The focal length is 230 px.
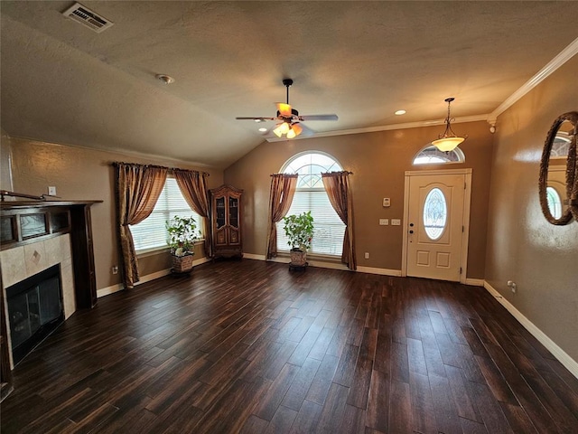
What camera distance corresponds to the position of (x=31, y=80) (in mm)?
2350

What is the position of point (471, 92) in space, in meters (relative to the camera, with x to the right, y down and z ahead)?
(2.52, -1.71, 3.21)

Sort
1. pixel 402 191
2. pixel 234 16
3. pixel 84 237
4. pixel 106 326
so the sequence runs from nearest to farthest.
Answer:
pixel 234 16 → pixel 106 326 → pixel 84 237 → pixel 402 191

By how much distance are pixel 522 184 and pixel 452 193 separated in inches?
49.9

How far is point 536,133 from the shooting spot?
2779 millimetres

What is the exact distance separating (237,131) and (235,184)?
174 cm

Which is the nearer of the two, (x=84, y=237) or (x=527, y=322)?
(x=527, y=322)

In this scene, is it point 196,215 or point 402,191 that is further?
point 196,215

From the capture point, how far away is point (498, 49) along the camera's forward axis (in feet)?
7.36

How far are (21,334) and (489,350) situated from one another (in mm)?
4734

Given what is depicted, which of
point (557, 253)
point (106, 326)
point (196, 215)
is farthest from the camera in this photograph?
point (196, 215)

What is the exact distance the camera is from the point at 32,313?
2488 millimetres

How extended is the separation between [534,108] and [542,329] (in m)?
2.59

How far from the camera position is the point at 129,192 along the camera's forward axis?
4.08 meters

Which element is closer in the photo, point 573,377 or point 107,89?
point 573,377

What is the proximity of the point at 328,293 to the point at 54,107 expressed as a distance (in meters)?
4.42

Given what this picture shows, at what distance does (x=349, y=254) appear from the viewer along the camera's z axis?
5035 mm

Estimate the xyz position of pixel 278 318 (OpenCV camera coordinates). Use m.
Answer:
(-0.14, 1.33, 3.04)

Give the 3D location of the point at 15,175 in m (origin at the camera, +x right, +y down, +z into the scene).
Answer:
(-3.44, -0.52, 2.93)

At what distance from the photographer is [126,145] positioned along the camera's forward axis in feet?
12.7

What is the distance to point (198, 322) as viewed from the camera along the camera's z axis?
294cm

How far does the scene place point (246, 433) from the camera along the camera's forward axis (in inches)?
60.6

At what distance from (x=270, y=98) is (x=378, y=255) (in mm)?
3659
